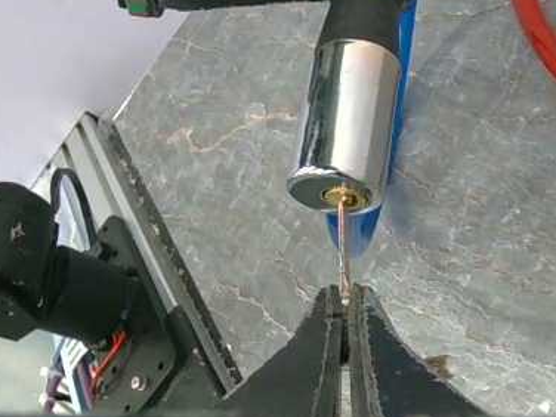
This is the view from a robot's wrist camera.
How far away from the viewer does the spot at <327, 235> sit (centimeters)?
39.2 centimeters
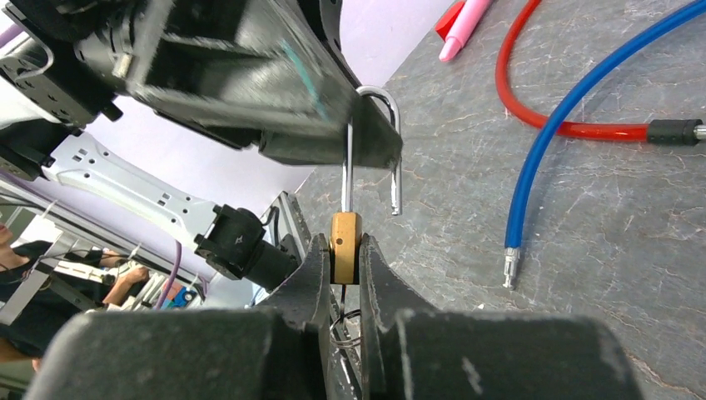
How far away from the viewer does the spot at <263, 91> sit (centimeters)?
12.3 centimeters
